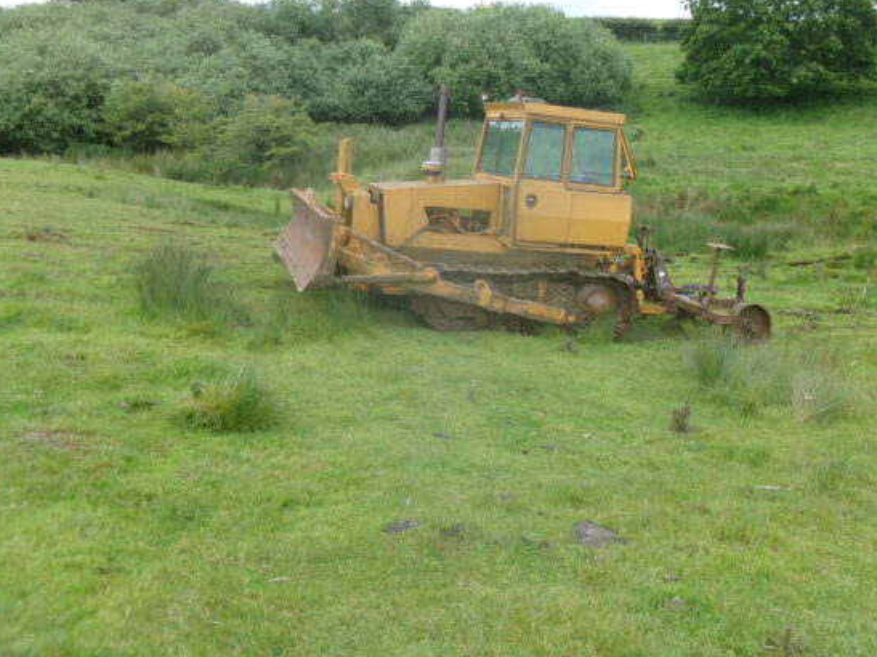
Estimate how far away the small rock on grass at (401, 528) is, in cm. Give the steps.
Edges: (382, 530), (416, 523)
Actual size ≈ 19.9 cm
Apparent size = √((416 - 382)² + (530 - 523)²) = 35 px
Focal length ≈ 820 px
Depth = focal length × actual size / apparent size = 820 × 19.9 / 35 = 466.2 cm
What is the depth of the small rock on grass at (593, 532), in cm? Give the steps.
Edges: (572, 530), (618, 539)
Actual size ≈ 27.4 cm
Apparent size = √((618 - 572)² + (539 - 530)²) = 47 px
Depth = focal length × actual size / apparent size = 820 × 27.4 / 47 = 478.0 cm
